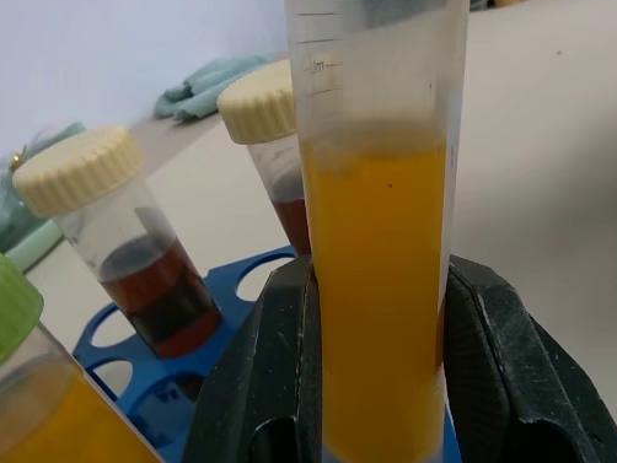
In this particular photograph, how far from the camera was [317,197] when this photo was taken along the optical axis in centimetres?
8.0

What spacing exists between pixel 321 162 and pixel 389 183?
1.2cm

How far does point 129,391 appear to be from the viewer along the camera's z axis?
0.153m

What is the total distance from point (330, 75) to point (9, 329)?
0.213 ft

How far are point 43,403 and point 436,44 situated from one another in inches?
3.45

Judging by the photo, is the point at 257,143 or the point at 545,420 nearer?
the point at 545,420

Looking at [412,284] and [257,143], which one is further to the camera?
[257,143]

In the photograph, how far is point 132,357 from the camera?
0.166 metres

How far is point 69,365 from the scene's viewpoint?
0.092 meters

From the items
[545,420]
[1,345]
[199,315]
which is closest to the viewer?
[545,420]

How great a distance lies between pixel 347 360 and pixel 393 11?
0.191ft

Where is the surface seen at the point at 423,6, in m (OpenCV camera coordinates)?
(0.016, -0.031, 0.065)

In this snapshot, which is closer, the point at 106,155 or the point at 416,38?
the point at 416,38

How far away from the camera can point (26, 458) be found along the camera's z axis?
8.5 cm

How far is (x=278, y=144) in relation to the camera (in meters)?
0.126

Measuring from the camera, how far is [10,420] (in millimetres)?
82

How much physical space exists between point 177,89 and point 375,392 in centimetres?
63.9

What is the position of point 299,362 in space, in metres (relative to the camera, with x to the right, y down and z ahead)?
(-0.001, 0.018, 0.065)

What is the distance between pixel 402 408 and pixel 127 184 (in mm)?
94

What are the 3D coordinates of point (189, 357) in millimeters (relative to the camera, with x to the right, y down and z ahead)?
(-38, 41, 157)

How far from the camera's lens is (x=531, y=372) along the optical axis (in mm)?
61

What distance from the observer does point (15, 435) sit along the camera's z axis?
0.083 m

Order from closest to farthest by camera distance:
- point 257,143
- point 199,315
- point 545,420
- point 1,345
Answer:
point 545,420 → point 1,345 → point 257,143 → point 199,315
